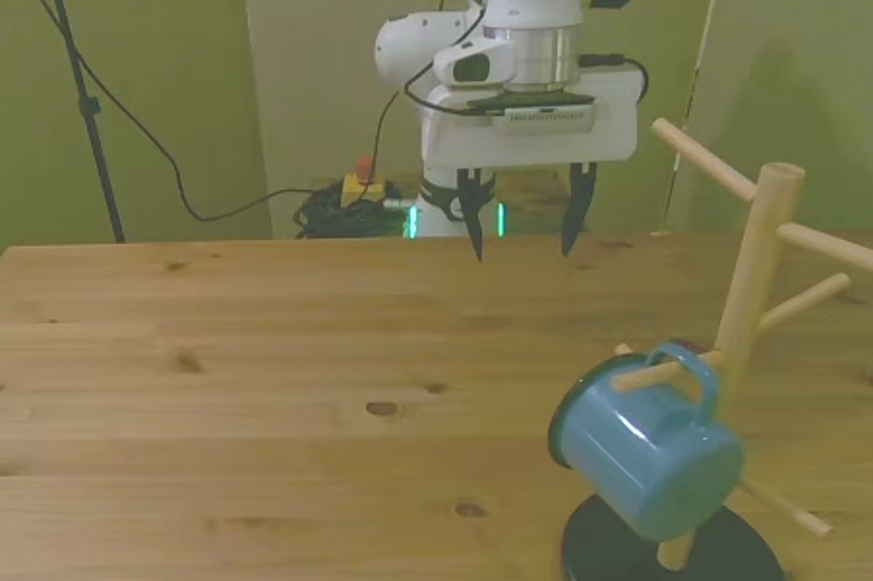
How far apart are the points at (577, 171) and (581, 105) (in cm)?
6.3
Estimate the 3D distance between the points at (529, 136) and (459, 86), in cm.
8.5
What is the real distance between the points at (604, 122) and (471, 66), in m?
0.14
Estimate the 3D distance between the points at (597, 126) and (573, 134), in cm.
2.2
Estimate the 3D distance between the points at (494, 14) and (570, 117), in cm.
11.7
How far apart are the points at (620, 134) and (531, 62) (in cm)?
11.9
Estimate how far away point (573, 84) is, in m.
0.68
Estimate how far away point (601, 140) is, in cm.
70.2
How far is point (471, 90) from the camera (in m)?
0.68
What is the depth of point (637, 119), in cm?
69.4
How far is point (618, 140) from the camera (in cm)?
70.2
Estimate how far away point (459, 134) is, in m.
0.70
